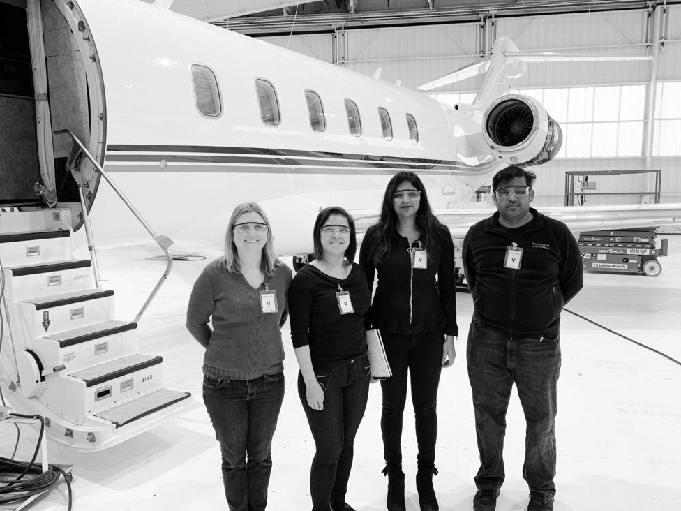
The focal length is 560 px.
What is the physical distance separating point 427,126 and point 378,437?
6.84 metres

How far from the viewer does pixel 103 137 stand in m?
4.48

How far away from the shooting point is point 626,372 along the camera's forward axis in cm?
578

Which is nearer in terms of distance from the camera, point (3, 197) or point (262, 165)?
point (3, 197)

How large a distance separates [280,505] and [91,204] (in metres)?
2.84

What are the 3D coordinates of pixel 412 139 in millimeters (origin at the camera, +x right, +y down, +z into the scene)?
(1216, -1957, 9447)

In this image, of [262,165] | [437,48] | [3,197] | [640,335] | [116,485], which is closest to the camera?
[116,485]

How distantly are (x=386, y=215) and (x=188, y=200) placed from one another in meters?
2.74

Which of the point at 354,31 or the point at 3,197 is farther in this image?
the point at 354,31

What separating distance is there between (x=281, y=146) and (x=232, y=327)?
3917 mm

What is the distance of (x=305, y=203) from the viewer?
6.98 meters

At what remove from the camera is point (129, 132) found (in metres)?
4.68

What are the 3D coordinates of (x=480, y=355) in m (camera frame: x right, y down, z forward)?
(0.83, 0.59, 3.32)

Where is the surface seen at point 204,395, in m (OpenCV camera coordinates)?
(-0.68, 0.70, 2.82)

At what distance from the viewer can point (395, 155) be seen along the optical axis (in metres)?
8.88

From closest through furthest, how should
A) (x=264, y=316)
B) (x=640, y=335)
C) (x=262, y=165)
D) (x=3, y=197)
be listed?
(x=264, y=316)
(x=3, y=197)
(x=262, y=165)
(x=640, y=335)

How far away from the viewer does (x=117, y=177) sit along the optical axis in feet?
15.4

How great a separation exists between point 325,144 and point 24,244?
3912 mm

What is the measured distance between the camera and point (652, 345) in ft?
22.4

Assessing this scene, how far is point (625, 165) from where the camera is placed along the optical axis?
72.5 ft

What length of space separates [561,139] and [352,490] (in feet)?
32.1

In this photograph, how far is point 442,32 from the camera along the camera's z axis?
72.4 ft

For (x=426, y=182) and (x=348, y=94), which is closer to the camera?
(x=348, y=94)
